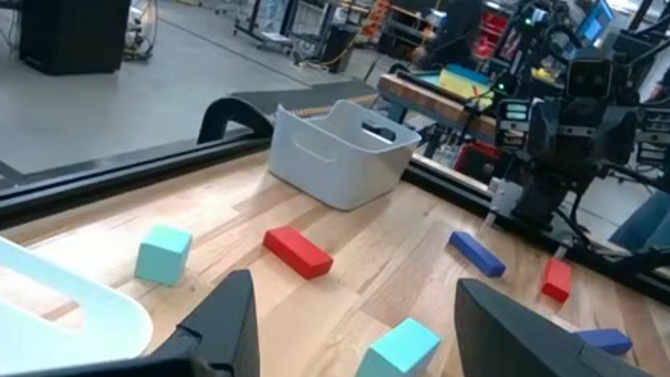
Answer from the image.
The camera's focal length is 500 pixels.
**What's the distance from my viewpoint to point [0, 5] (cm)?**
It's roughly 319.3 cm from the lens.

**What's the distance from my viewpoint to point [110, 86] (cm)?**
It's roughly 328.8 cm from the lens.

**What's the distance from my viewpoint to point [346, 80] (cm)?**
It's roughly 456.6 cm from the lens.

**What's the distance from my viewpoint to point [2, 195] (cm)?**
It's roughly 36.2 cm from the lens.

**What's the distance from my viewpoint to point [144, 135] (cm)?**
It's roughly 276.0 cm from the lens.

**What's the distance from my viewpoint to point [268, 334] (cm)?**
It's roughly 34.2 cm from the lens.

